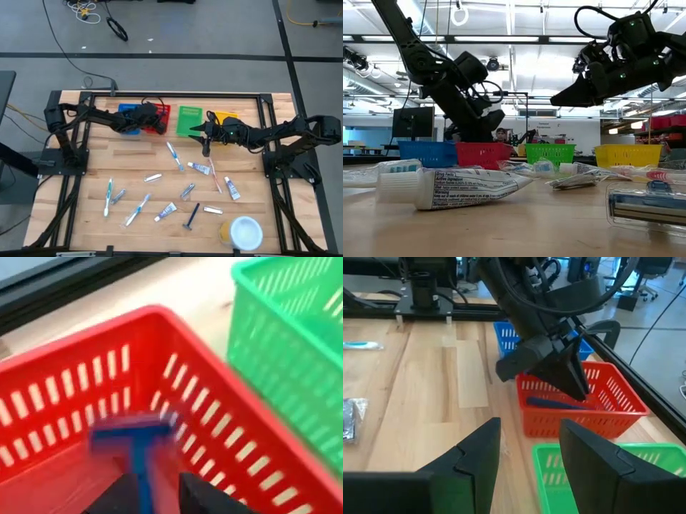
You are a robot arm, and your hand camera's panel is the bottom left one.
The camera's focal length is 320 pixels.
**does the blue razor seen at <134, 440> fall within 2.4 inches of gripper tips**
yep

